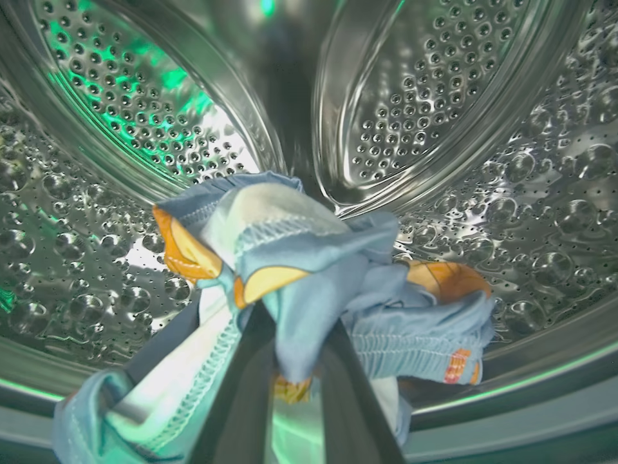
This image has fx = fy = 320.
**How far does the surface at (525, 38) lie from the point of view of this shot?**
242mm

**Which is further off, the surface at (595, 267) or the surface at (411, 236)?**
The surface at (411, 236)

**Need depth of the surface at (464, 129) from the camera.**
286mm

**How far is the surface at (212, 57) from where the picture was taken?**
246mm

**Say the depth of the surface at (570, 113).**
221mm

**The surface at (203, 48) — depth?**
241mm

